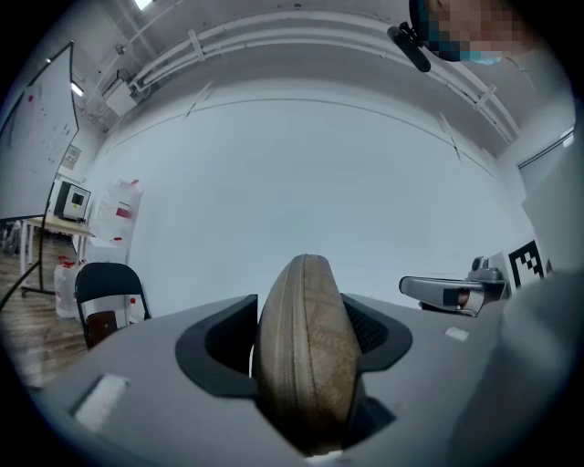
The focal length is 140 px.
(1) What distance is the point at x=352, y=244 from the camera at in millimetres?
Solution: 577 mm
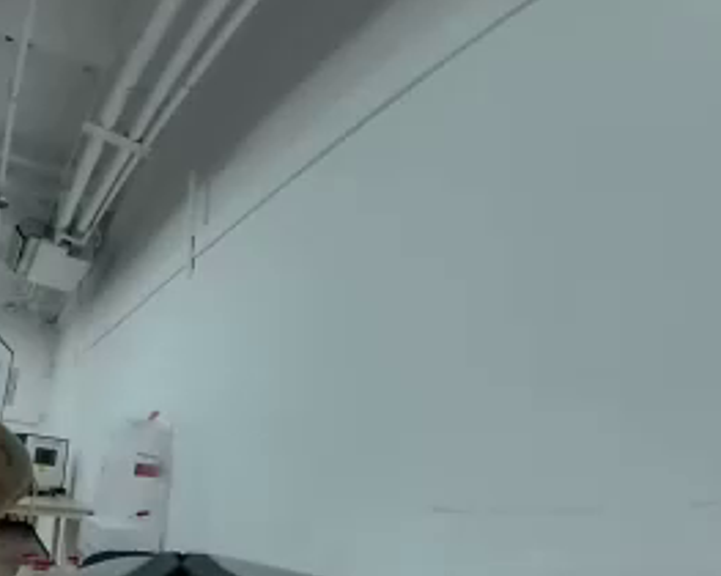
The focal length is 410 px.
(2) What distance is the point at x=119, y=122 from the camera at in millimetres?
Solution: 1873 mm
